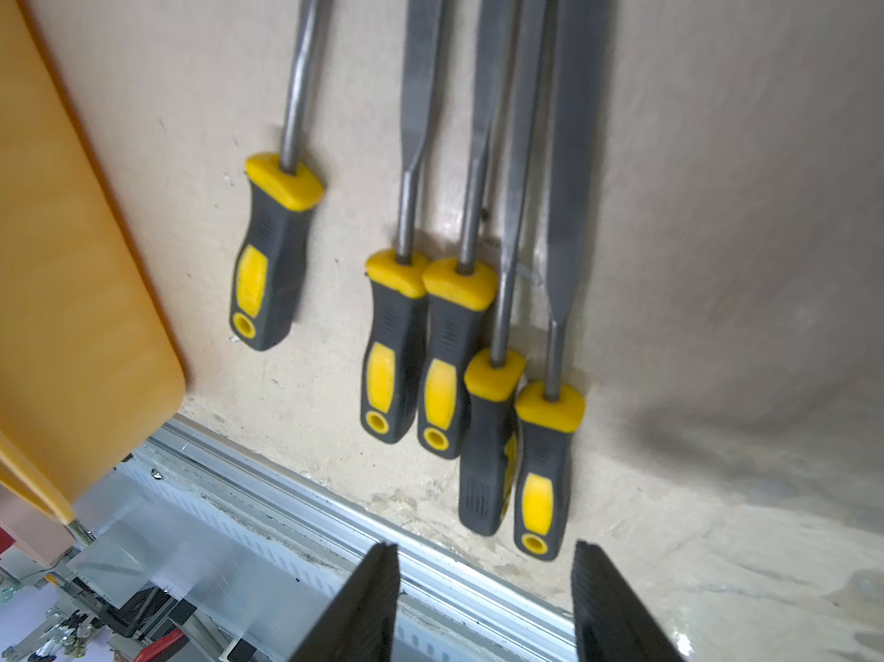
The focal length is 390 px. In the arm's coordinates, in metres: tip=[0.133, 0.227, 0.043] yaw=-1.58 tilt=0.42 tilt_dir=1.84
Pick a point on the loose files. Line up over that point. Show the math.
Loose files: at (445, 357)
Where the gripper would land: (519, 493)
Offset right in the image ≈ -0.020 m
Offset up in the image ≈ 0.039 m
Image right, in the arm's axes = (cos(yaw), sin(yaw)) = (cos(-1.58), sin(-1.58)) = (-0.009, -1.000)
Image up, in the arm's axes = (-sin(yaw), cos(yaw)) = (1.000, -0.009)
Move = offset right × image right + offset up × image up = -0.020 × (-0.009, -1.000) + 0.039 × (1.000, -0.009) = (0.039, 0.020) m
New position = tip + move = (0.133, 0.227) + (0.039, 0.020) = (0.172, 0.247) m
Distance to move = √(0.039² + 0.020²) = 0.044 m
Lined up before the move (within 0.02 m)? 0.044 ≥ 0.02, so no
